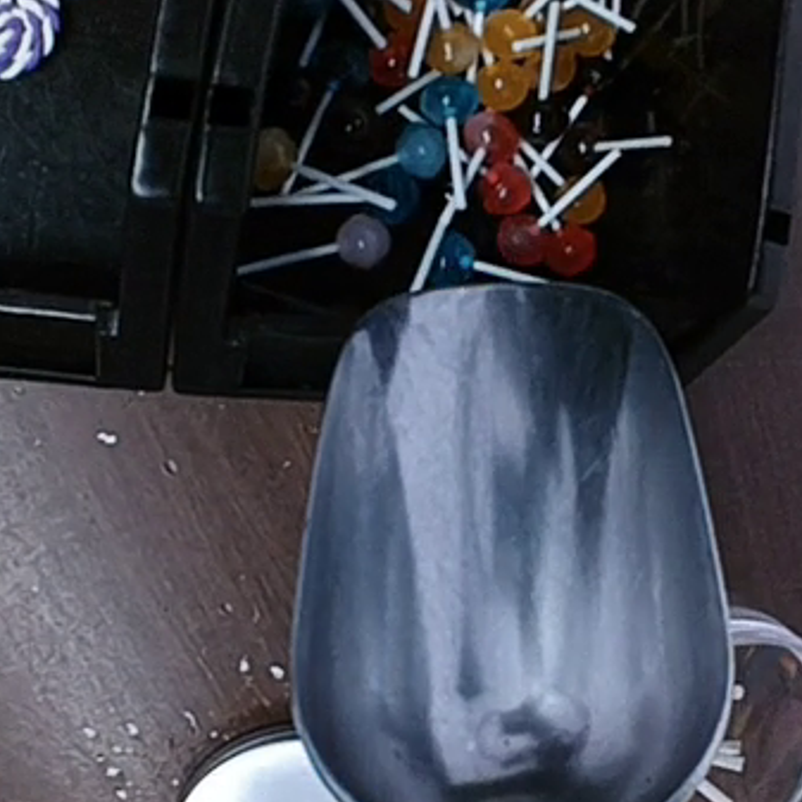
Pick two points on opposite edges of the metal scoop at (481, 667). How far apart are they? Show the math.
Actual size ≈ 6.0 cm
Edges: (296, 667), (729, 667)
Apparent size = 729 - 296 = 433 px
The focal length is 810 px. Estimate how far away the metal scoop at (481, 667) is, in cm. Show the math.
Distance = focal length × actual size / apparent size = 810 × 6.0 / 433 = 11.2 cm
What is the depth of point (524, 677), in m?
0.111
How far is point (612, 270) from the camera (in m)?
0.219
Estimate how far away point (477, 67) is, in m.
0.192
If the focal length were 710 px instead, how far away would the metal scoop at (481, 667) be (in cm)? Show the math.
Distance = focal length × actual size / apparent size = 710 × 6.0 / 433 = 9.8 cm
